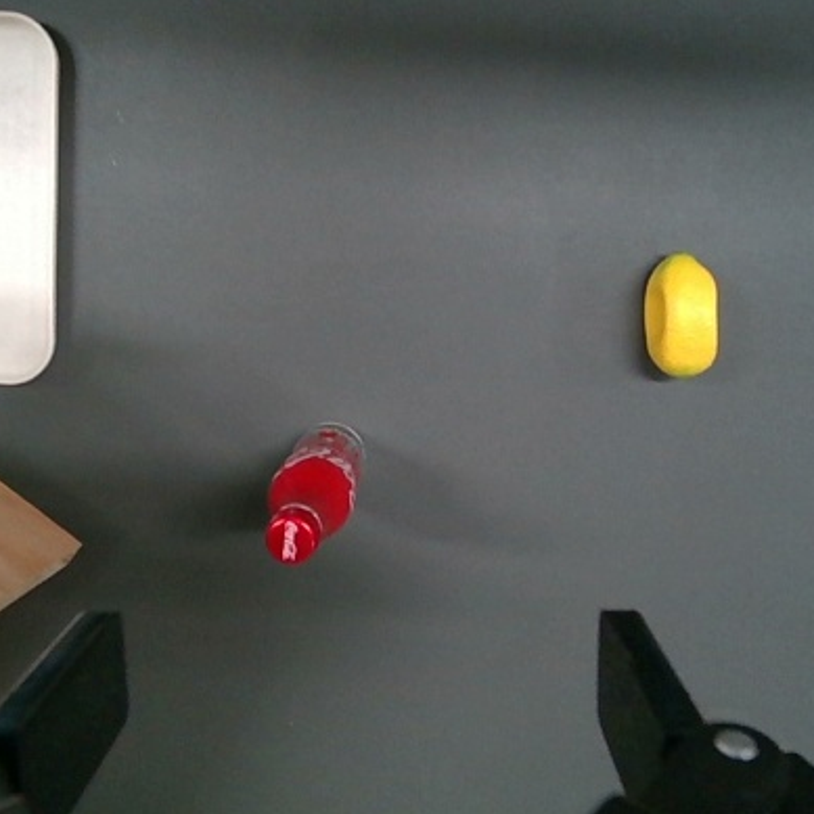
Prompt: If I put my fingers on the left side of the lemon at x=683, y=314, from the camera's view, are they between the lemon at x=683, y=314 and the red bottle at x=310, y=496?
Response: Yes.

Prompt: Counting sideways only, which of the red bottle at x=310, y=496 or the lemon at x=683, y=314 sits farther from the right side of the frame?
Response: The red bottle.

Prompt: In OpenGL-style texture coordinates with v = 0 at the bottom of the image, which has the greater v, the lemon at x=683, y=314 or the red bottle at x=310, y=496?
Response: The lemon.

